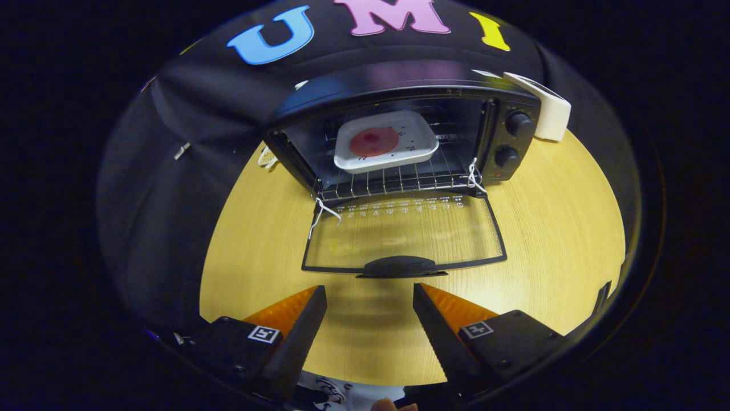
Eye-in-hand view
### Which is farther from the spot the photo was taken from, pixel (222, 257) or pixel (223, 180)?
Pixel (223, 180)

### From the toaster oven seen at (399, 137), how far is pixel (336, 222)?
Roughly 18.8 cm

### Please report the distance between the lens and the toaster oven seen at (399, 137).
Roughly 26.3 cm

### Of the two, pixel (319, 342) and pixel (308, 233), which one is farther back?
Pixel (308, 233)

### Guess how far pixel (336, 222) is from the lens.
Roughly 30.8 cm

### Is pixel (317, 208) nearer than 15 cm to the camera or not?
No

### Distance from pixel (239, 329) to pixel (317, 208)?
Roughly 23.8 cm

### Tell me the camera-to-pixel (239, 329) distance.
Roughly 5.9 cm

